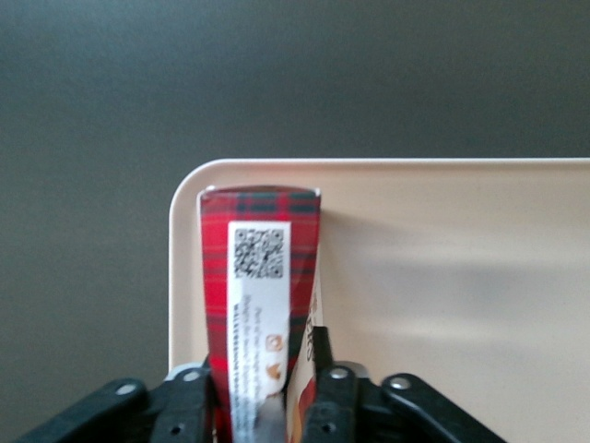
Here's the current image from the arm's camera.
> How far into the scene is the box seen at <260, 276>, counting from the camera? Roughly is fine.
Approx. 11 centimeters.
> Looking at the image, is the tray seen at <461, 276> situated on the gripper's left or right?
Right.
